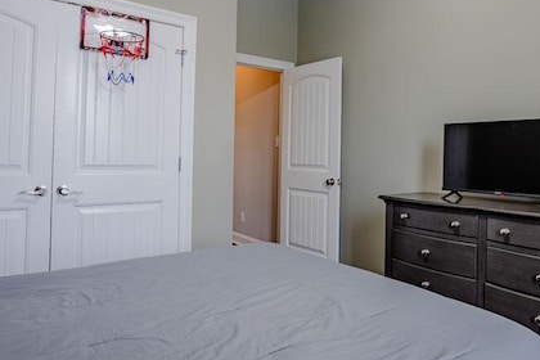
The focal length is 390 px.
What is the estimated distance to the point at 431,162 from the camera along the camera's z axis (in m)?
2.89

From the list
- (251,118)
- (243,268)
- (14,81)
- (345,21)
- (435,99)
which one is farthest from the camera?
(251,118)

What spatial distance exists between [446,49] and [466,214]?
136 cm

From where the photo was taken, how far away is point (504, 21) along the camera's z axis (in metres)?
2.38

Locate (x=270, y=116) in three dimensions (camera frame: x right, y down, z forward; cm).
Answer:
(2, -78, 475)

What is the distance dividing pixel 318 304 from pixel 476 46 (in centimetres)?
228

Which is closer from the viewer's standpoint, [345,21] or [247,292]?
[247,292]

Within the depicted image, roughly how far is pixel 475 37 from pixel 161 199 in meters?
2.48

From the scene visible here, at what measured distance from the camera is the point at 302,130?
386 cm

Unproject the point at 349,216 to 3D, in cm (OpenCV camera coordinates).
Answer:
(76, 34, 370)

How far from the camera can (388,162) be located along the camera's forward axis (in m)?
3.26

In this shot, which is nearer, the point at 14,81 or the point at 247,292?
the point at 247,292

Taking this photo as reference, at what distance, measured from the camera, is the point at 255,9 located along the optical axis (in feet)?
12.9

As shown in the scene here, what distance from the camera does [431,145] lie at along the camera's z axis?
9.48ft

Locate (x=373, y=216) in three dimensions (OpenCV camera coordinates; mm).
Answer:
(925, 320, 3440)

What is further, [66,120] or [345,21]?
[345,21]

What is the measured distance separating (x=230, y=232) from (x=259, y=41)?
2.00 m

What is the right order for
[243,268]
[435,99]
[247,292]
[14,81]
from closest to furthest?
[247,292], [243,268], [14,81], [435,99]

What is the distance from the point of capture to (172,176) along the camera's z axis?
2923 mm

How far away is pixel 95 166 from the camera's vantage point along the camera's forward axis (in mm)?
2644

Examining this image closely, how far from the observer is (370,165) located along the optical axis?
3.43 m

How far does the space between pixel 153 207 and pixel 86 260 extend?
510 millimetres

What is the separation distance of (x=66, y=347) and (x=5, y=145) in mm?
1812
